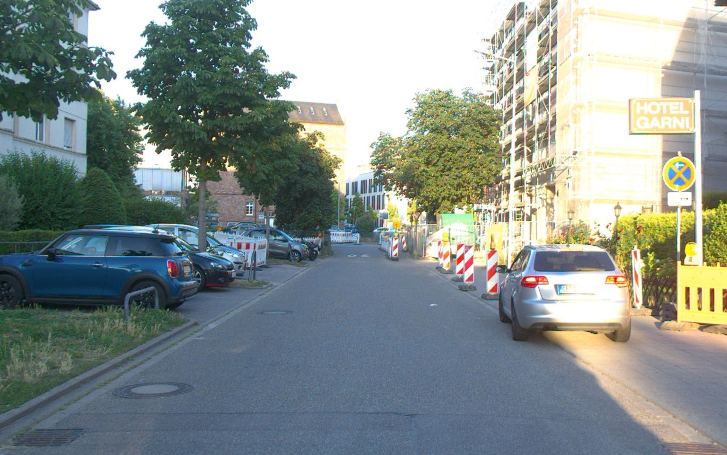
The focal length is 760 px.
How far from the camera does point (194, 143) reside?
2002cm

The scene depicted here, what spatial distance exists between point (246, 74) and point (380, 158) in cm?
2867

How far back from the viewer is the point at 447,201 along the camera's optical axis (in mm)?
48623

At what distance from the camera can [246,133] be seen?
852 inches

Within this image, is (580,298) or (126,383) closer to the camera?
(126,383)

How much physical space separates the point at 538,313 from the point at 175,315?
706 cm

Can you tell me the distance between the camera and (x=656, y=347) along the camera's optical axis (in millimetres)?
11066

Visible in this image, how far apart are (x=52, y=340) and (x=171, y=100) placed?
39.2 feet

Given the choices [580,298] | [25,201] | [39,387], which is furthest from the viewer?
[25,201]

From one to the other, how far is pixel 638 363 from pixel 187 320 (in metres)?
7.82

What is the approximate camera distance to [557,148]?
118 ft

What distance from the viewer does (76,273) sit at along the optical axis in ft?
44.1

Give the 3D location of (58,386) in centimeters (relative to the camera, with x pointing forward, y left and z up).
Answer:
(744, 293, -146)

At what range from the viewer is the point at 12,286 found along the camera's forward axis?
13543 millimetres

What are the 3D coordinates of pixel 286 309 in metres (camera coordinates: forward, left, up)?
(16.15, 1.62, -1.65)

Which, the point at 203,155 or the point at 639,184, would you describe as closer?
the point at 203,155

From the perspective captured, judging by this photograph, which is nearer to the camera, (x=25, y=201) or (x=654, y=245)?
(x=654, y=245)

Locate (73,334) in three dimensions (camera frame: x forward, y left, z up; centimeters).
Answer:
(1058, 397, -139)

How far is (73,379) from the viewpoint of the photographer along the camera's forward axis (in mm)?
7865

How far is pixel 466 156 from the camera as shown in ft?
154

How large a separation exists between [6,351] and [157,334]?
8.06 ft

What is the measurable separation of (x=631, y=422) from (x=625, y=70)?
31.7m

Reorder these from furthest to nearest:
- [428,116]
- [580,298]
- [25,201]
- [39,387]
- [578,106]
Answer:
[428,116] → [578,106] → [25,201] → [580,298] → [39,387]
